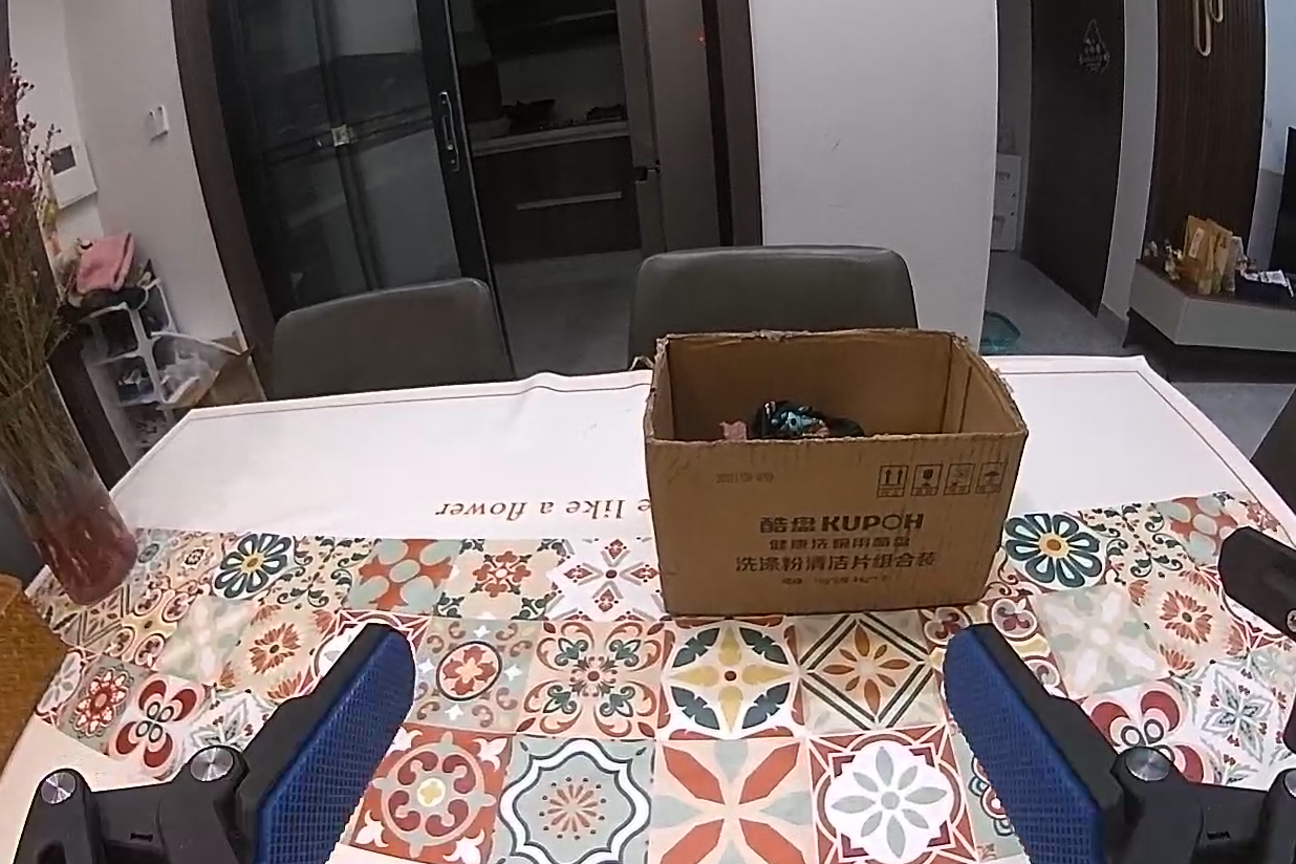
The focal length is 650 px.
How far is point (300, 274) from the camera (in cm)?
169.0
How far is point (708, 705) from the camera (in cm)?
38.7
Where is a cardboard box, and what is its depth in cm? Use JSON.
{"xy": [892, 516], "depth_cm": 38.1}
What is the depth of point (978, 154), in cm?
132.3
